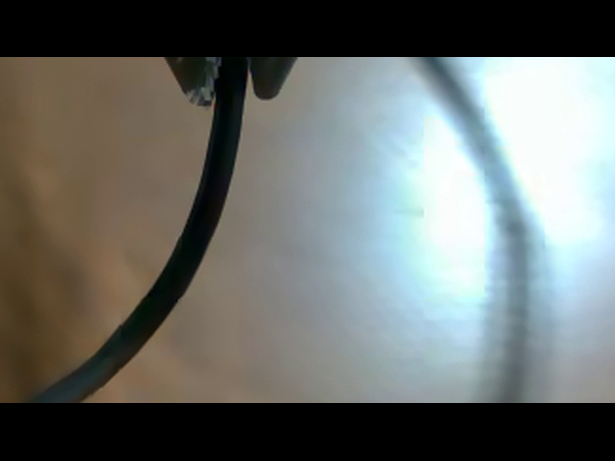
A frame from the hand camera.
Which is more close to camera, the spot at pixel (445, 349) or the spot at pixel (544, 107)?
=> the spot at pixel (445, 349)
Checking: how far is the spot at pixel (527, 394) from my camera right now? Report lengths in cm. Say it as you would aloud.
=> eighteen centimetres
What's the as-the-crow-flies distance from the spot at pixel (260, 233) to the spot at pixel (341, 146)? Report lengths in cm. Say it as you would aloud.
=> four centimetres
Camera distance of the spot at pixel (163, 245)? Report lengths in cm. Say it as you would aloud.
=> eighteen centimetres
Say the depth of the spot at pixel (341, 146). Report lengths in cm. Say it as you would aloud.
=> twenty centimetres
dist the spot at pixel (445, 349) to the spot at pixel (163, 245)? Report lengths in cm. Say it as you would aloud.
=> nine centimetres
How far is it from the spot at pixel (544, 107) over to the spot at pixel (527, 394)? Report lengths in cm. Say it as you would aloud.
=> nine centimetres
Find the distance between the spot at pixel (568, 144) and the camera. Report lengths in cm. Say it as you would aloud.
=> twenty-one centimetres
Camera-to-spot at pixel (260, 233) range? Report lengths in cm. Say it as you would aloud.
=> eighteen centimetres
